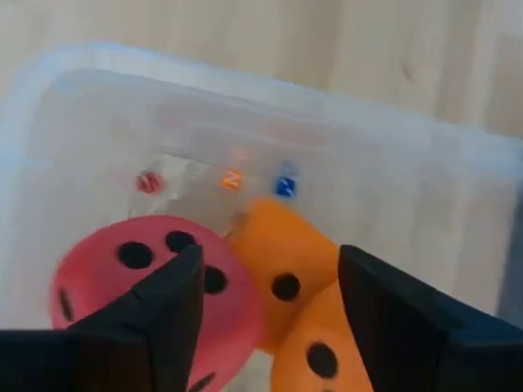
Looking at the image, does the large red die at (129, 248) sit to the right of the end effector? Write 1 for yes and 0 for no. 0
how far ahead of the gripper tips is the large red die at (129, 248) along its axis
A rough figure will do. The large red die at (129, 248) is 4 cm ahead.
